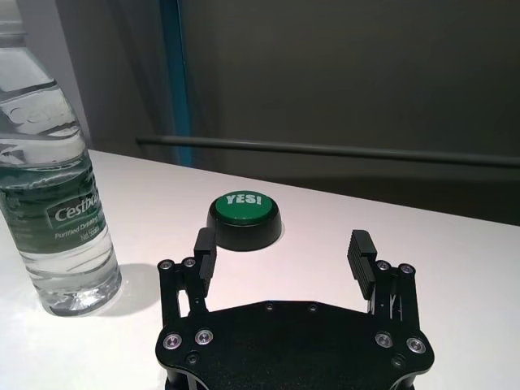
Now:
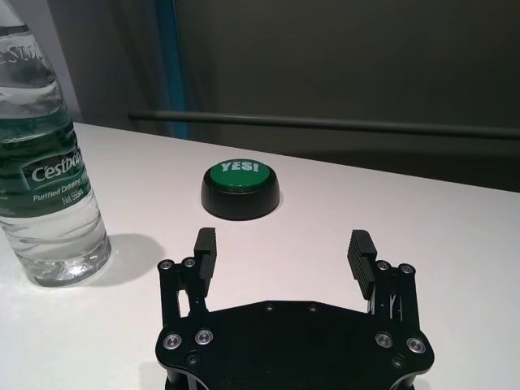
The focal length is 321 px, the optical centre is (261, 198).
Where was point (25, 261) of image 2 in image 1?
[42, 291]
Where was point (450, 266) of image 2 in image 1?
[443, 300]
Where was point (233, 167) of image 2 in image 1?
[237, 200]
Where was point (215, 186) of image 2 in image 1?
[220, 218]
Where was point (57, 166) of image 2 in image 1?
[77, 207]
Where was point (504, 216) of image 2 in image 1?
[497, 249]
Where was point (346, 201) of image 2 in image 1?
[345, 232]
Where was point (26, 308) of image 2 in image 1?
[41, 337]
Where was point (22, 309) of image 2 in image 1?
[37, 338]
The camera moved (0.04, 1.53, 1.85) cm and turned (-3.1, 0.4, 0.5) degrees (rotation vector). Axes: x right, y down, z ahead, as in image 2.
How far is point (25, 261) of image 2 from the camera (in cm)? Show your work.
In image 1: (42, 291)
Lens distortion: small
With the camera's turn undone = (42, 291) rotated by (3.1, -0.4, -0.5) degrees = (43, 275)
Parallax in x = 43 - 25 = 18 px
Pixels from centre = 43 - 261 = -218 px
Depth = (focal length × move right - pixels from centre × move ahead) / parallax = (321 × 0.04 - (-218) × 1.85) / 18 = (12.84 - (-403.3)) / 18 = 416.14 / 18 = 23.1 cm
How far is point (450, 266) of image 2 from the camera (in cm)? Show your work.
In image 1: (443, 300)
Lens distortion: small
With the camera's turn undone = (443, 300) rotated by (3.1, -0.4, -0.5) degrees = (438, 279)
Parallax in y = 279 - 266 = 13 px
Pixels from centre = 279 - 198 = 81 px
Depth = (focal length × move down - pixels from centre × move ahead) / parallax = (321 × 1.53 - 81 × 1.85) / 13 = (491.13 - 149.85) / 13 = 341.28 / 13 = 26.3 cm
